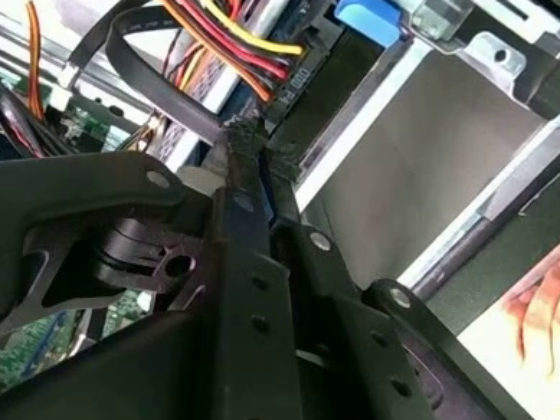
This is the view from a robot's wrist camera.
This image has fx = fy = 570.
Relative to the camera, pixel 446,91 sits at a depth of 249 millimeters.
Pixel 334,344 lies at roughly 95 millimeters from the camera.
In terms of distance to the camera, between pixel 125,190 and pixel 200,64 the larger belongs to pixel 200,64.
